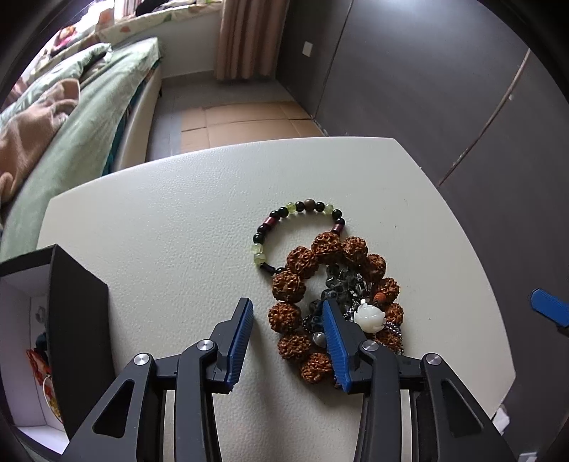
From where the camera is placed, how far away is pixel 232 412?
3.75 inches

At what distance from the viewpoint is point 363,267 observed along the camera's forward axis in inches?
5.14

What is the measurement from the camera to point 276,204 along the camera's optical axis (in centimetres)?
16.5

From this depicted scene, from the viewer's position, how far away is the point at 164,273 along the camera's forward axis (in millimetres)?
126

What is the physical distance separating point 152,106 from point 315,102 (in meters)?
0.821

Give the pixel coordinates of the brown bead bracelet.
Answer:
[302, 263]

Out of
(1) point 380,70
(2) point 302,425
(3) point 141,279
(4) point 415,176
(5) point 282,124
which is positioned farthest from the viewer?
(5) point 282,124

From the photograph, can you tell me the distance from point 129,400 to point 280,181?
0.579ft

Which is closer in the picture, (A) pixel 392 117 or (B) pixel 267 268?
(B) pixel 267 268

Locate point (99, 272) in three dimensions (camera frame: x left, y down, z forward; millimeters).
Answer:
(135, 18, 114)

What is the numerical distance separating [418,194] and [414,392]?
0.205 m

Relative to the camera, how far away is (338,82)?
29.51 inches

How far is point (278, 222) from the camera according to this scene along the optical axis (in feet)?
0.520

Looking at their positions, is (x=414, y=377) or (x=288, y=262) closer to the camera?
(x=414, y=377)

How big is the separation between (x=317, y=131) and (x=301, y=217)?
1.008m

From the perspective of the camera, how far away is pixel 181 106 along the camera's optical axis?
96.9 centimetres

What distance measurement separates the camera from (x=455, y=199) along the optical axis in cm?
46.5

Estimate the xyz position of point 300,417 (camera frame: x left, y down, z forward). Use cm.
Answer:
(-0.8, 10.0, 9.9)
